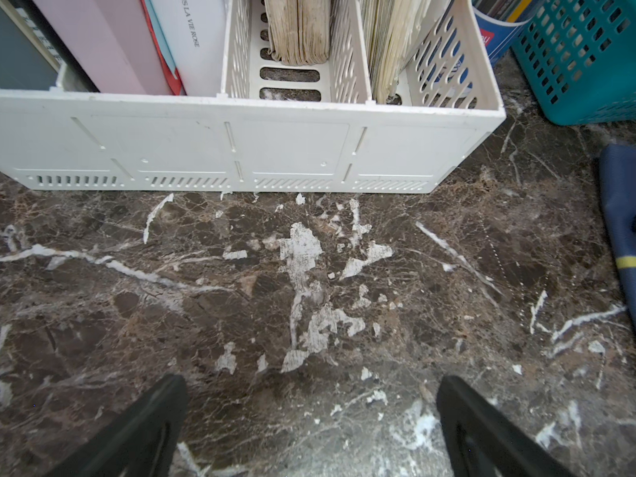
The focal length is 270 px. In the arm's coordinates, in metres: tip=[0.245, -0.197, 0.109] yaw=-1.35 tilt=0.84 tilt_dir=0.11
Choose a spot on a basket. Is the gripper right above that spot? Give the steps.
Basket: pixel (609, 63)
Going straight down, the gripper lands at: (296, 368)
Offset right in the image: about 0.243 m
Offset up in the image: about 0.209 m
Image right, in the arm's axes = (cos(yaw), sin(yaw)) = (cos(-1.35), sin(-1.35)) = (0.219, -0.976)
Image up, in the arm's axes = (-sin(yaw), cos(yaw)) = (0.976, 0.219)
Move = offset right * image right + offset up * image up = 0.243 * (0.219, -0.976) + 0.209 * (0.976, 0.219) = (0.257, -0.191) m
Goal = tip + move = (0.245, -0.197) + (0.257, -0.191) = (0.502, -0.388) m
Length of the move = sqrt(0.257^2 + (-0.191)^2) = 0.320 m
Lined up (within 0.02 m)? 0.320 >= 0.02, so no
